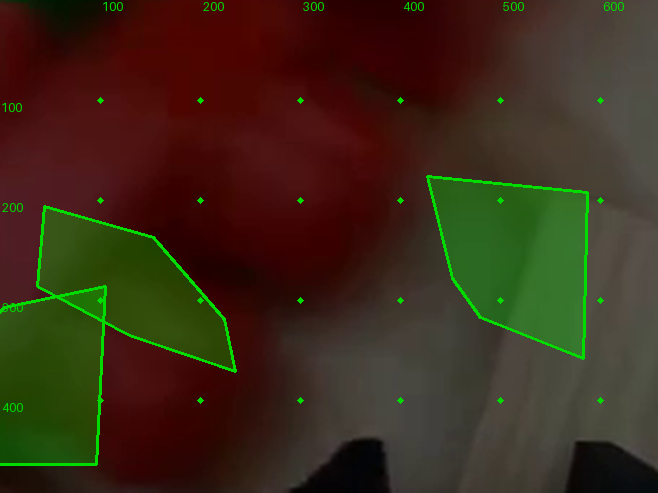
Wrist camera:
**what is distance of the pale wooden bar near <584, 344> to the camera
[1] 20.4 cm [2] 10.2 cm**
2

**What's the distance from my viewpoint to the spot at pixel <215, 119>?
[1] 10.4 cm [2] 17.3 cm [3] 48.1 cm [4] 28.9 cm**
1

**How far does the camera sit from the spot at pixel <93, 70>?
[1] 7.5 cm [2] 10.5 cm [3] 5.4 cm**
2

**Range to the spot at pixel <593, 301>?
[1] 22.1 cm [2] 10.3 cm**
2

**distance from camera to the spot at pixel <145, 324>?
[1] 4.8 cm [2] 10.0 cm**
2

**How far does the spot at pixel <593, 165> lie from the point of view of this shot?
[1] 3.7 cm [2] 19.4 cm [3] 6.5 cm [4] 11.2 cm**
4

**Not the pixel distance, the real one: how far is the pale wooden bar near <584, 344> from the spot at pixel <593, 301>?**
0.5 cm

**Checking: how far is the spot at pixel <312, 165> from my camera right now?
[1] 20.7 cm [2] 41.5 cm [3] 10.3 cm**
3

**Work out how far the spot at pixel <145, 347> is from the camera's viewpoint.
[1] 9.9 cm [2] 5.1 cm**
1

